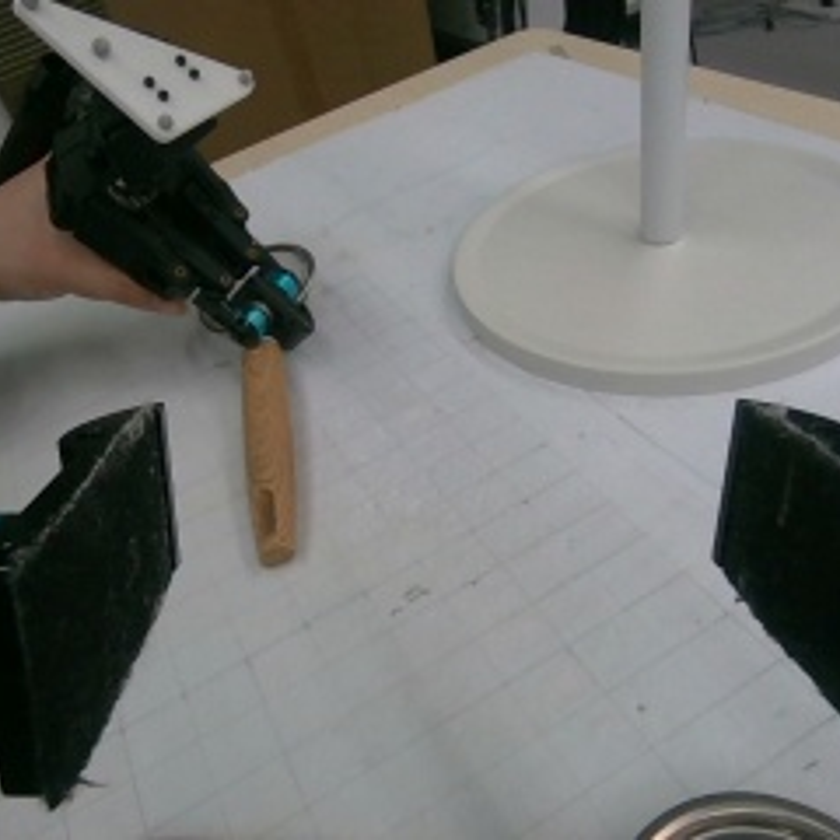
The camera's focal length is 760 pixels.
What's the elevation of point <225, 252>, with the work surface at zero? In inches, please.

Its height is 2 inches.

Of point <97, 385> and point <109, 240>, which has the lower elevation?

Point <97, 385> is lower.

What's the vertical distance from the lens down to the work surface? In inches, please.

The camera is at 9 inches.

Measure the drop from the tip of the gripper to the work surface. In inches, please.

I'd estimate 6 inches.

